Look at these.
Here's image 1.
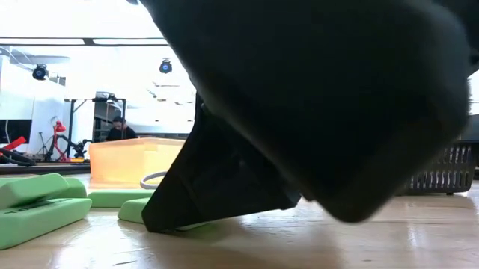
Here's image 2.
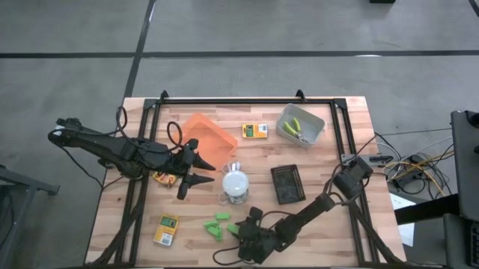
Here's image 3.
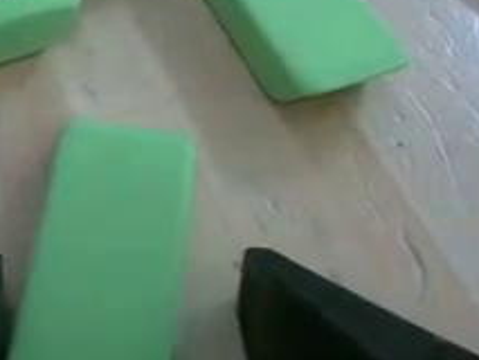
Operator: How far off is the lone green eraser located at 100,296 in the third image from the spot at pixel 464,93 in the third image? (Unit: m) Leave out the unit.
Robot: 0.07
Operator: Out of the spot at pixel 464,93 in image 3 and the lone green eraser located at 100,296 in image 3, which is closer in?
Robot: lone green eraser located at 100,296 in image 3
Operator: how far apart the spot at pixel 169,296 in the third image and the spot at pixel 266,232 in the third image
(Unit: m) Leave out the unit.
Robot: 0.02
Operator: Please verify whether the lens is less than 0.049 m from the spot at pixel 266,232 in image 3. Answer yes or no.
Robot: No.
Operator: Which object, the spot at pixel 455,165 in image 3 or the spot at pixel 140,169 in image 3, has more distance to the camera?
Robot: spot at pixel 455,165 in image 3
